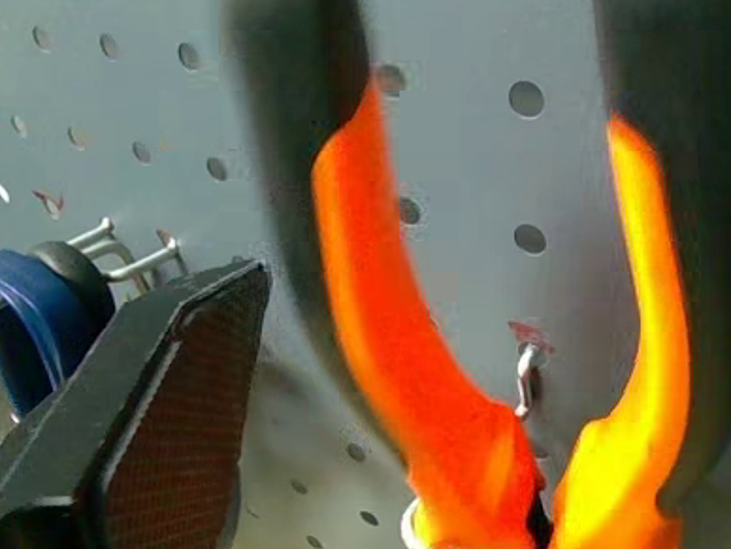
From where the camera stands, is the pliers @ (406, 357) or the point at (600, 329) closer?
The pliers @ (406, 357).

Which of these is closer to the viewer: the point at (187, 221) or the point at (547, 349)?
The point at (547, 349).

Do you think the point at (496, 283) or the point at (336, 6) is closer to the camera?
The point at (336, 6).

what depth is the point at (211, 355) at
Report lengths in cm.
8.3 centimeters.

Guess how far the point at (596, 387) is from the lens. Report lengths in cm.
13.1 centimeters.

